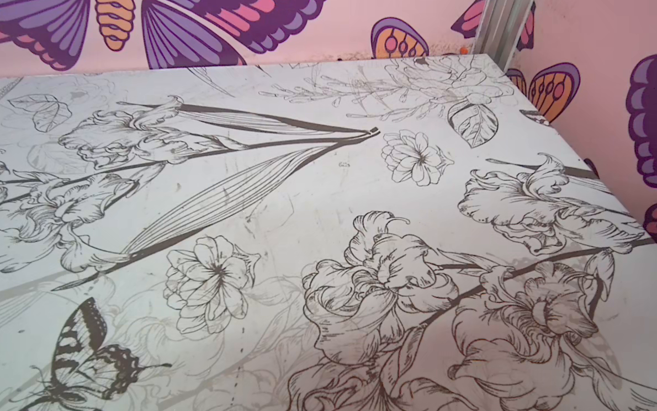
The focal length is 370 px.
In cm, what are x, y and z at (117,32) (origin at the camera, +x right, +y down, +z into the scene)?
(-20.7, -15.7, 38.9)

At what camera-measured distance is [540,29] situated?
40.2 cm

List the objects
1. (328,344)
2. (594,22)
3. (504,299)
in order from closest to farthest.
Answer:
(328,344) < (504,299) < (594,22)

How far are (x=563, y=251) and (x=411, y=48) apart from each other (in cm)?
29.6

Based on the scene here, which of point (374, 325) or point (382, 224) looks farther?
point (382, 224)

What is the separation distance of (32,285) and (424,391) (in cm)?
22.4

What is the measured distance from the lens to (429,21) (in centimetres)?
44.0

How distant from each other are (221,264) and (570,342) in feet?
0.675

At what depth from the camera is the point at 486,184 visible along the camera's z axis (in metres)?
0.286

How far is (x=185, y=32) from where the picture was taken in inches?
15.81

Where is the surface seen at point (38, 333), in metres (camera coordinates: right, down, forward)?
(-0.151, 0.063, 0.195)

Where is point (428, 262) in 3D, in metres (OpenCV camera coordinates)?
(0.064, 0.035, 0.233)

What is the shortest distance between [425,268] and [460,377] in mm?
66

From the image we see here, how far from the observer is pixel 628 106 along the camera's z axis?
30.9cm

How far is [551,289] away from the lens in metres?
0.220

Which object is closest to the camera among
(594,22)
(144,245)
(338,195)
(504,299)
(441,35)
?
(504,299)

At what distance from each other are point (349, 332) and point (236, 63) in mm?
325

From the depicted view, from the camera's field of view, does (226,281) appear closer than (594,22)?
Yes

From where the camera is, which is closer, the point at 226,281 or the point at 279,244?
the point at 226,281

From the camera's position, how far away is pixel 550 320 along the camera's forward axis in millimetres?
206

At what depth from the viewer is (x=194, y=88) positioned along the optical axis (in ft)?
1.196

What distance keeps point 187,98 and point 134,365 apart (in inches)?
9.40

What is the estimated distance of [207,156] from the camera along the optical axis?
0.298 meters
